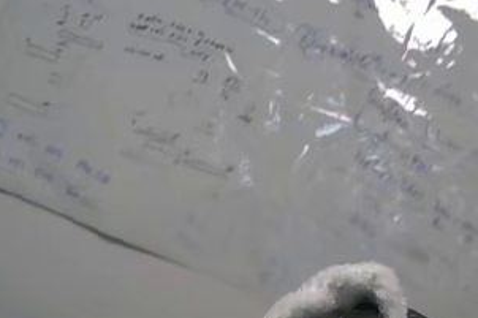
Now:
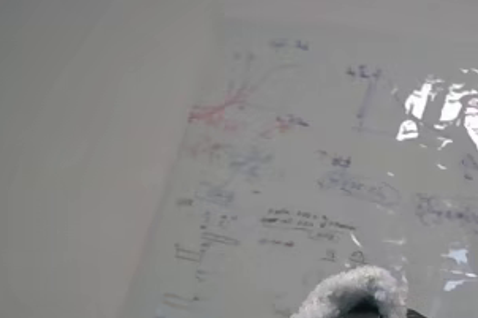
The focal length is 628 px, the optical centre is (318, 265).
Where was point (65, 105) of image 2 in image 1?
out of view
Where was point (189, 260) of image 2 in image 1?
[41, 59]
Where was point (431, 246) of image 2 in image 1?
[309, 82]
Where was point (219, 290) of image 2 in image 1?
[74, 98]
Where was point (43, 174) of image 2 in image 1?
out of view
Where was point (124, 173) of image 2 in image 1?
out of view
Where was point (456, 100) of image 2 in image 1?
out of view
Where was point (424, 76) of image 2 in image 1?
out of view
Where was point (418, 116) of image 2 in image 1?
out of view
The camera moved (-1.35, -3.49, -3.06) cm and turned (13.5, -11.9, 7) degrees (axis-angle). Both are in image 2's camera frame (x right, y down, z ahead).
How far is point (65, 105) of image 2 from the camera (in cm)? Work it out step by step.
In image 1: out of view, so can't triangulate
Depth ≈ 159.8 cm
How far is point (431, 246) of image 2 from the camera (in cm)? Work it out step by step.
In image 1: (309, 82)
Lens distortion: small
Corrected for the turn = (309, 82) rotated by (-13.5, 11.9, -7) degrees = (426, 228)
Parallax in y = 228 - 246 = -18 px
Pixels from centre = 228 - 265 = -37 px
Depth = (focal length × move down - pixels from centre × move ahead) / parallax = (628 × (-3.49) - (-37) × (-3.06)) / (-18) = (-2191.72 - 113.22) / (-18) = -2304.94 / (-18) = 128.1 cm
